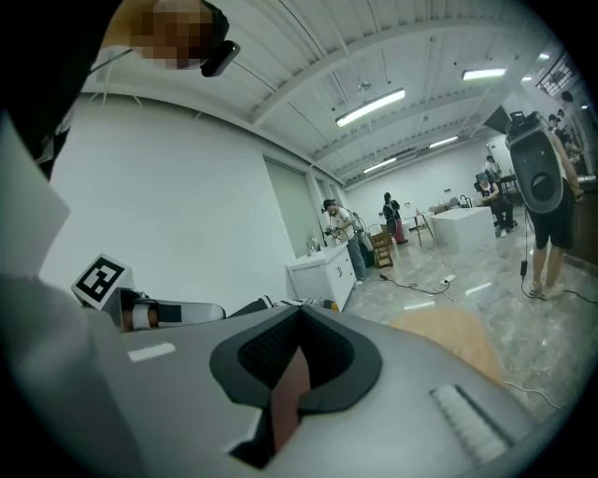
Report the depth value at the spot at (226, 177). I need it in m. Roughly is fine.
1.25 meters

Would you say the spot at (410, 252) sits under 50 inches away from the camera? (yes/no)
No

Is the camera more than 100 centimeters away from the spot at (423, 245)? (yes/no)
Yes

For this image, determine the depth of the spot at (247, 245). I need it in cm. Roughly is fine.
125 centimeters

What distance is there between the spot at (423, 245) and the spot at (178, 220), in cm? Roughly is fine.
400 centimeters

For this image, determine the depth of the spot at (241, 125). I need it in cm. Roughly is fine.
144 centimeters

